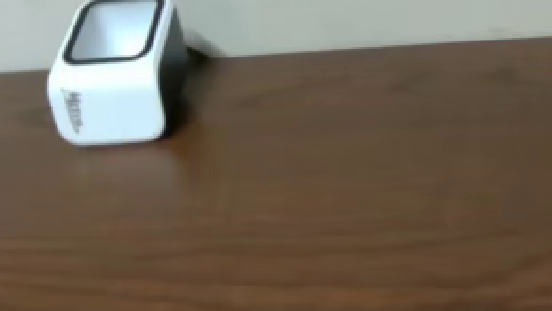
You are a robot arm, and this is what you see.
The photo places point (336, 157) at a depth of 45.1 cm.
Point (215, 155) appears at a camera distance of 48.0 cm.
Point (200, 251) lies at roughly 38.7 cm from the camera.
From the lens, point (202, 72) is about 61.6 cm away.
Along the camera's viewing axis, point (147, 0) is 53.5 cm out.
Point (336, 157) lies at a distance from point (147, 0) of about 21.8 cm.
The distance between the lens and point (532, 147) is 42.0 cm.
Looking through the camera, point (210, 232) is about 40.0 cm away.
